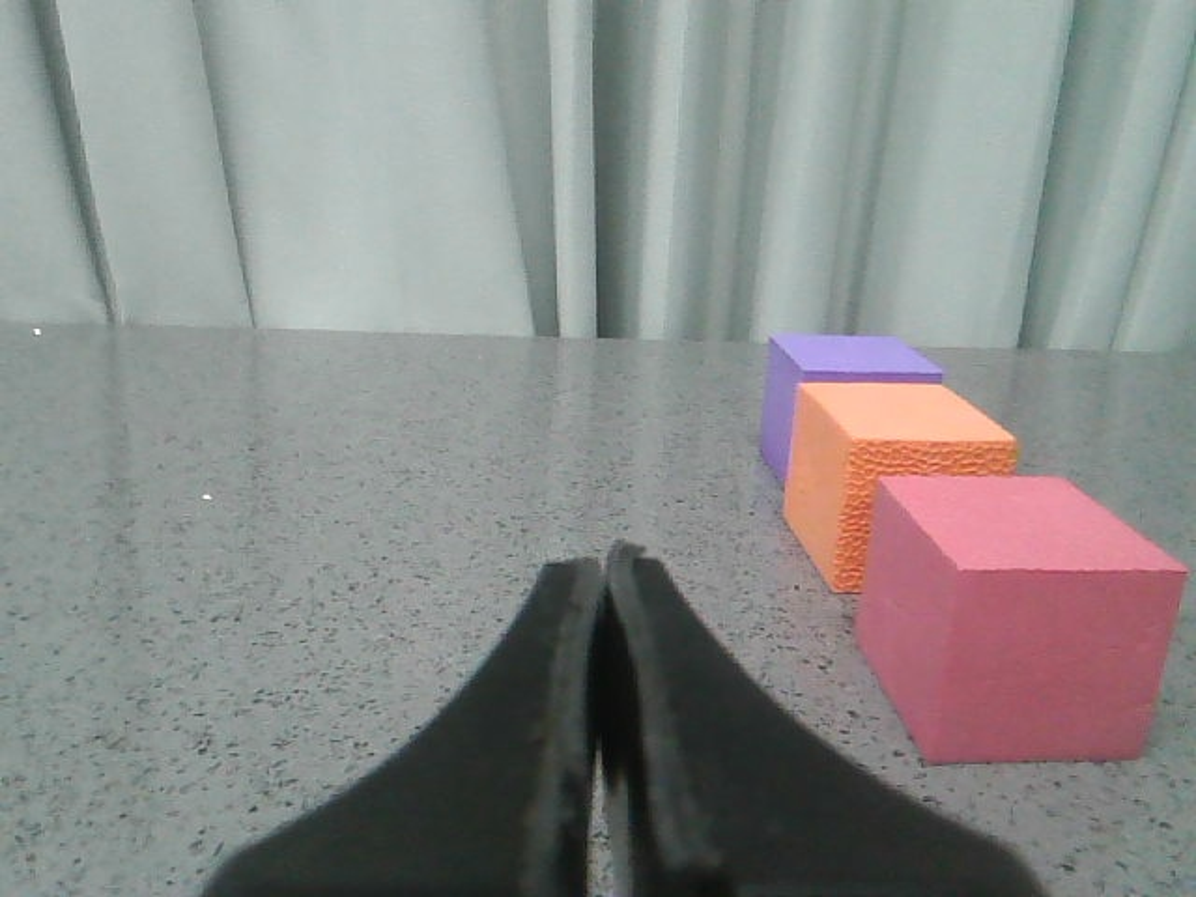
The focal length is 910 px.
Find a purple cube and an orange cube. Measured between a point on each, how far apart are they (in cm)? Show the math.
Purple cube: pixel (798, 355), depth ≈ 40.6 cm
Orange cube: pixel (862, 430), depth ≈ 31.6 cm
Difference in the image plane ≈ 3.1 cm
Depth difference = 40.6 − 31.6 = 9.0 cm
Distance = √(difference in the image plane² + depth difference²) = √(3.1² + 9.0²) = 9.5 cm
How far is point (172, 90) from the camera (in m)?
0.577
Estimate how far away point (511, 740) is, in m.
0.072
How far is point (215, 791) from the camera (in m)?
0.228
